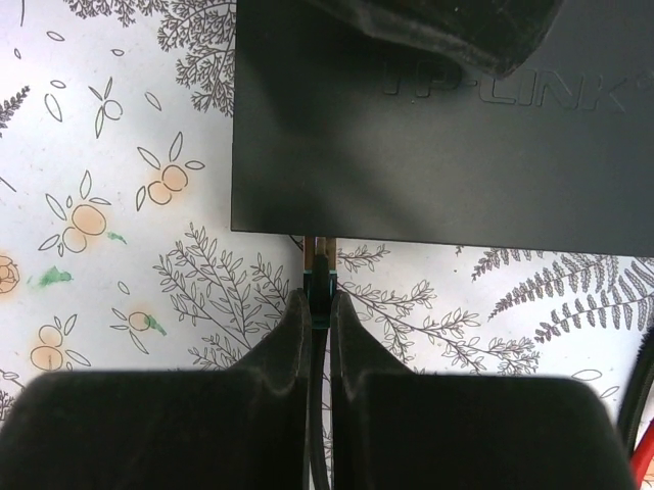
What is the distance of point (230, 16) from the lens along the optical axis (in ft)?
0.447

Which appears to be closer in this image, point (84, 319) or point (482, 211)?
point (482, 211)

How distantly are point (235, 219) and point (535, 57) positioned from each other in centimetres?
10.2

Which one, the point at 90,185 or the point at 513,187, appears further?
the point at 90,185

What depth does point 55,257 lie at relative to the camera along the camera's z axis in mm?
152

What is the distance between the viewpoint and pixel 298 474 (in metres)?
0.072

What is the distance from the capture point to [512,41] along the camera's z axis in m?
0.085

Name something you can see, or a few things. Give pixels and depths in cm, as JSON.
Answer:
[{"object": "switch", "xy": [439, 132], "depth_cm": 12.0}, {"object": "bench", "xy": [102, 153], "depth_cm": 14.5}]

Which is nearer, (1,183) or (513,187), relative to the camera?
(513,187)

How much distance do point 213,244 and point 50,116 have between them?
0.073 m

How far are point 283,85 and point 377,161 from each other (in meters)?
0.036

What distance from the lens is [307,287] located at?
5.66 inches

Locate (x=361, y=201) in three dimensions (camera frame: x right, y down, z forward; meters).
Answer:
(0.010, -0.015, 0.124)

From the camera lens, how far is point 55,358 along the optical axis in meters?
0.161

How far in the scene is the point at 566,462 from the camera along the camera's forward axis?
0.099 ft

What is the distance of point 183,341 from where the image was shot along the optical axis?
6.31 inches

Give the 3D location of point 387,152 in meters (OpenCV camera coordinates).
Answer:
(0.018, -0.029, 0.121)

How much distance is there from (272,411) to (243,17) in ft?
0.365
